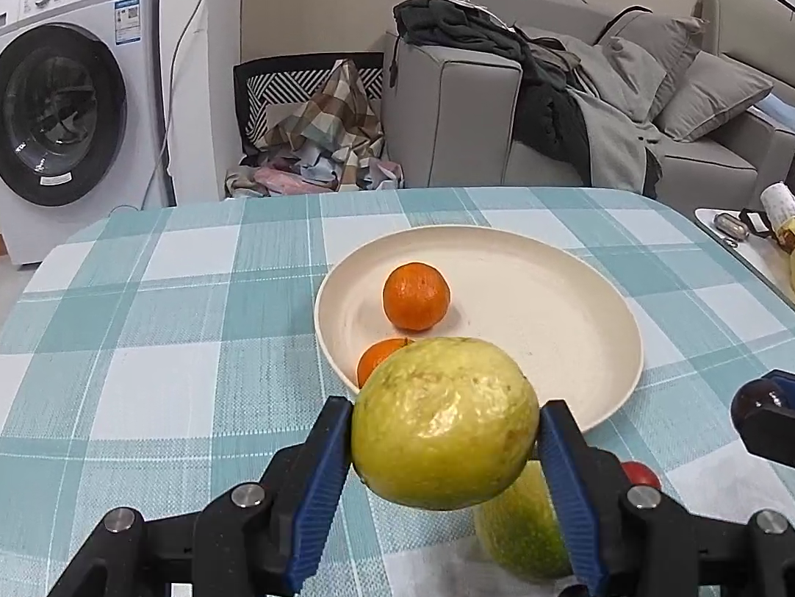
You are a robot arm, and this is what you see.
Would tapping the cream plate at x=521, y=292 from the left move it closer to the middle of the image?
no
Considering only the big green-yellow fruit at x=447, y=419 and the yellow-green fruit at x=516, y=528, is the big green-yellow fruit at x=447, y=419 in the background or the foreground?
the foreground
